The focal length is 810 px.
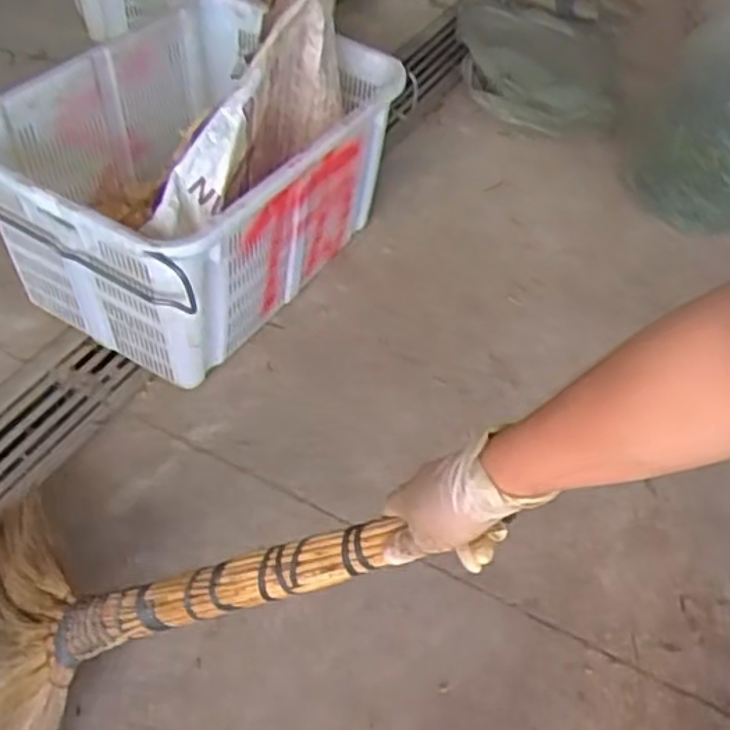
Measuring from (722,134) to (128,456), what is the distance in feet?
4.317

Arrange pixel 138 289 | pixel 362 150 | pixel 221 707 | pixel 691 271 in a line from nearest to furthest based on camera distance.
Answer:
pixel 221 707 → pixel 138 289 → pixel 362 150 → pixel 691 271

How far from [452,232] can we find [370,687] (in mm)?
886

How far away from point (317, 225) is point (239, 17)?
1.315 ft

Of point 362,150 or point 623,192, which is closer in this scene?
point 362,150

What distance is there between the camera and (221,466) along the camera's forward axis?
123.7 cm

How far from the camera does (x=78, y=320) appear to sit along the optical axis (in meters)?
1.317

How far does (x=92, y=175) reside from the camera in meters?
1.346

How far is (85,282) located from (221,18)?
1.762ft

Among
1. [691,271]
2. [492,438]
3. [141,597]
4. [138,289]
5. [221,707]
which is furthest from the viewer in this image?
[691,271]

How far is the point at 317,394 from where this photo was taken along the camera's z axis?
1.354 meters

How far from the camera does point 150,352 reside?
1261 mm

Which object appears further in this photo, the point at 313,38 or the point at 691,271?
the point at 691,271

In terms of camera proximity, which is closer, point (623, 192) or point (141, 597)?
point (141, 597)

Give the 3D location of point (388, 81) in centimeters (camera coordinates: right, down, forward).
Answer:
(4.0, -48.0, 137.0)

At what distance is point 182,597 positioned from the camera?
0.756 m

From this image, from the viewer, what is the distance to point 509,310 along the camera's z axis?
4.910 ft

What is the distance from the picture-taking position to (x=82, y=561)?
3.684 feet

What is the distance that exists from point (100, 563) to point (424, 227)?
2.858ft

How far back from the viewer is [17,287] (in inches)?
55.11

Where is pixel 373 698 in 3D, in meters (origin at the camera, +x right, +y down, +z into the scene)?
(0.011, 0.433, 1.046)

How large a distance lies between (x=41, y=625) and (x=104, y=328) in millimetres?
496

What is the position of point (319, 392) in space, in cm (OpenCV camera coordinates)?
(-7.7, 4.7, 135.7)
